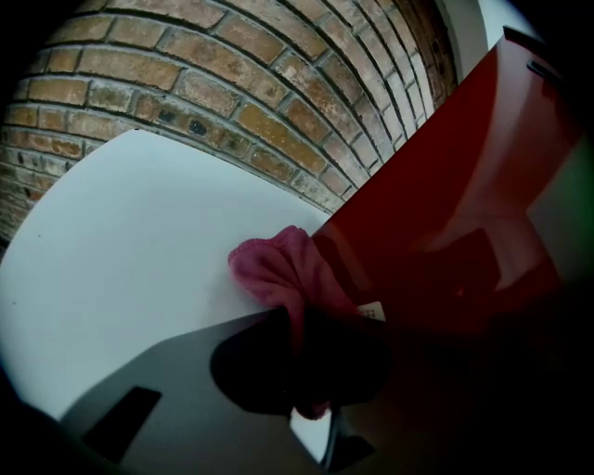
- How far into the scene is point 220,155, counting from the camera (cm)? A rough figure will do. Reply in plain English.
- Maybe 23 cm.
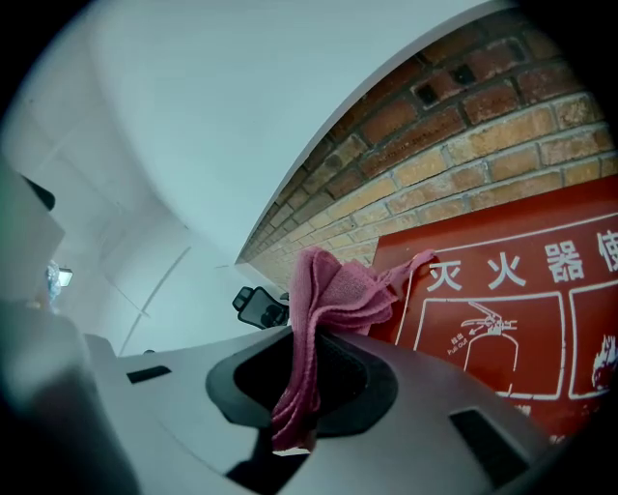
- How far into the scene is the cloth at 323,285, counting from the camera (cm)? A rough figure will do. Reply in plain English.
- Maybe 11 cm.
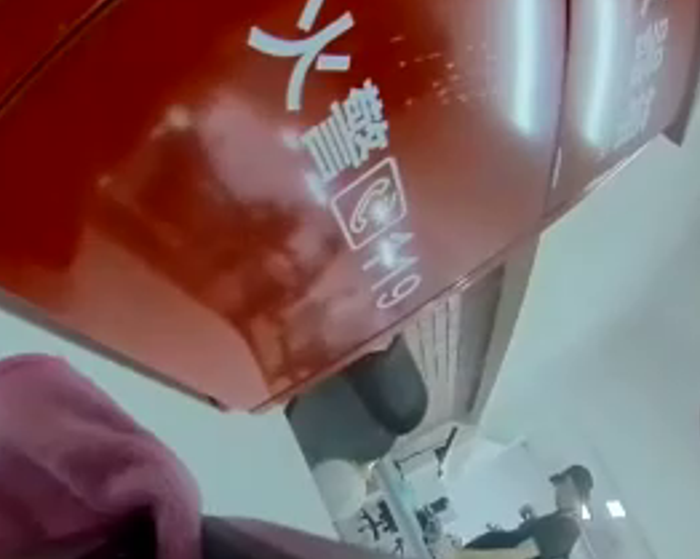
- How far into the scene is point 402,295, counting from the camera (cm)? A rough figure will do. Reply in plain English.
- Maybe 30 cm.
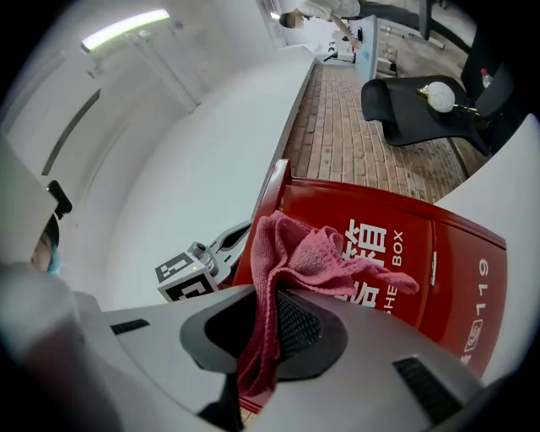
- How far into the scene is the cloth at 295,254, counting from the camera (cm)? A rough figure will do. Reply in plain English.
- Maybe 11 cm.
